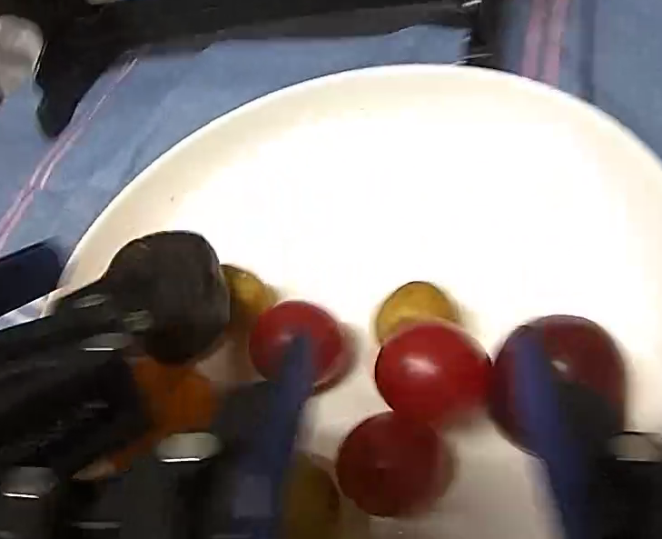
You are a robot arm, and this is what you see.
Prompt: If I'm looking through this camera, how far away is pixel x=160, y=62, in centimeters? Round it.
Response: 40cm.

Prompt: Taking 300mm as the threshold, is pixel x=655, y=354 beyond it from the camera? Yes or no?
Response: No

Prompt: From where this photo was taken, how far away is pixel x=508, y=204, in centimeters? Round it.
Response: About 21cm.

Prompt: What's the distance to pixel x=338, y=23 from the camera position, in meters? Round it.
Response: 0.36m.

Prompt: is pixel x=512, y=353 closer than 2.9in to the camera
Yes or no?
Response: No

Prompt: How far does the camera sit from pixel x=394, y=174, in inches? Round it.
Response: Approximately 10in.

